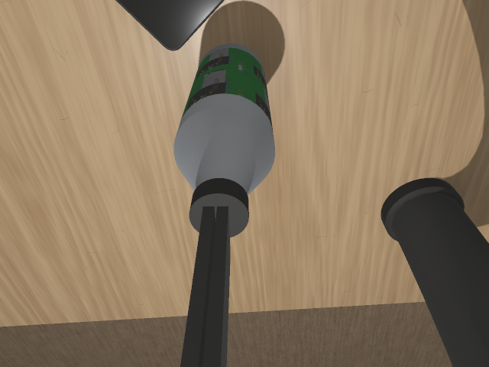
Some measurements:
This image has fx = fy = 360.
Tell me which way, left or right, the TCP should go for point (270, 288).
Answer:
Right.
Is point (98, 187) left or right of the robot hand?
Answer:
Left.
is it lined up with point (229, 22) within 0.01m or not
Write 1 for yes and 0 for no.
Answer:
0
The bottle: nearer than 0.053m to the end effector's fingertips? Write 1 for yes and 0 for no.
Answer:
0
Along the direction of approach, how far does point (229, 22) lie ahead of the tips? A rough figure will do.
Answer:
0.24m.
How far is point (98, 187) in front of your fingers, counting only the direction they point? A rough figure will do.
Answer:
0.25m.
